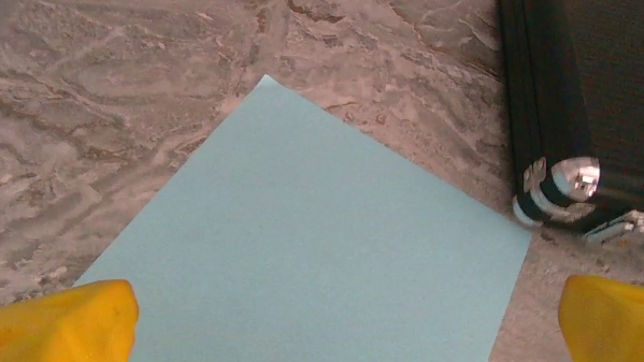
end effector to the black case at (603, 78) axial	157 mm
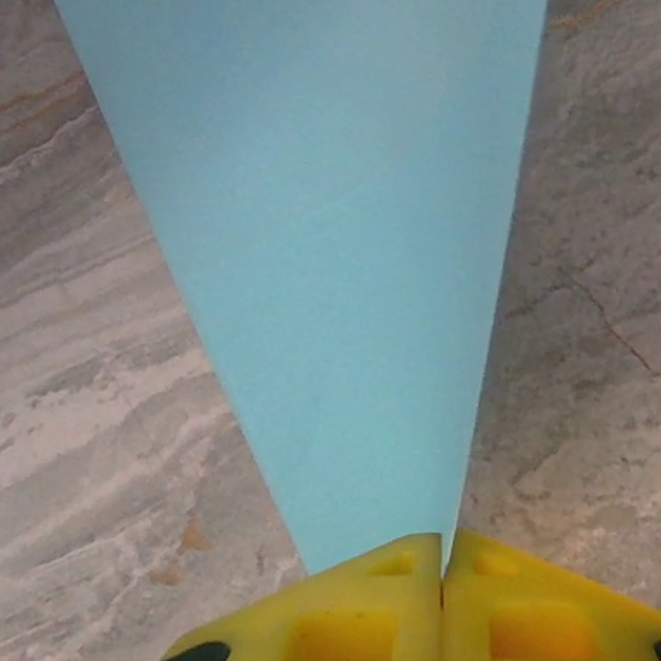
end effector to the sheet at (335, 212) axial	34 mm
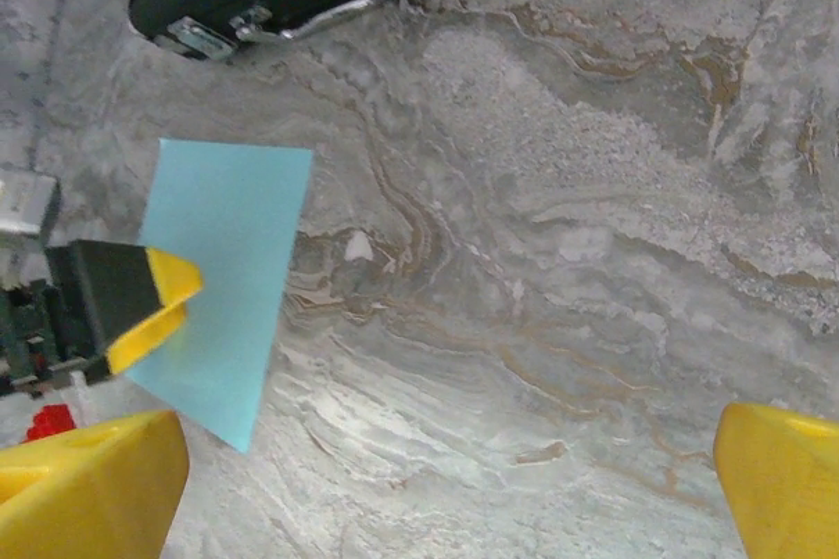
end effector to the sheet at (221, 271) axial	266 mm
